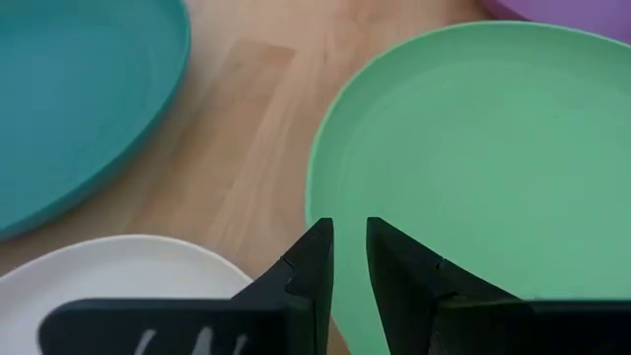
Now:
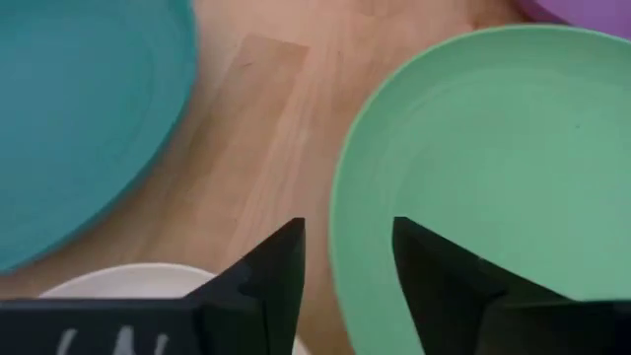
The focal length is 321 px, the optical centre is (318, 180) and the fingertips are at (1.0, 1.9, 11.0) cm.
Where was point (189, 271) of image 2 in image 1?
[175, 240]
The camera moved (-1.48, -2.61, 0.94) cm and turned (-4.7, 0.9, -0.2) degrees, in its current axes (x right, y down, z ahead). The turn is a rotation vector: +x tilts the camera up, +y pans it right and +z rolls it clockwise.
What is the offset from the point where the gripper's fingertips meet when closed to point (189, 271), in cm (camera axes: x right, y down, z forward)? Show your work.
In image 1: (175, 240)
Lens distortion: small
Without the rotation = (175, 240) rotated by (4.7, -0.9, 0.2) degrees = (170, 213)
Disparity in y = 213 - 271 = -58 px
Pixels from centre = 213 - 180 = 33 px
Depth = (focal length * move down - pixels from centre * move ahead) / disparity = (321 * (-2.61) - 33 * 0.94) / (-58) = (-837.81 - 31.02) / (-58) = -868.83 / (-58) = 15.0 cm
Right of the camera = (x - centre x) * depth / focal length = (189 - 318) * 15.0 / 321 = -6.0 cm
Down from the camera = (y - centre y) * depth / focal length = (271 - 180) * 15.0 / 321 = 4.3 cm
Offset = (right, down, depth) - fingertips = (-6.0, 4.3, 15.0) - (1.0, 1.9, 11.0) = (-7.0, 2.4, 4.0) cm
If I closed now, would that point be between the fingertips? no
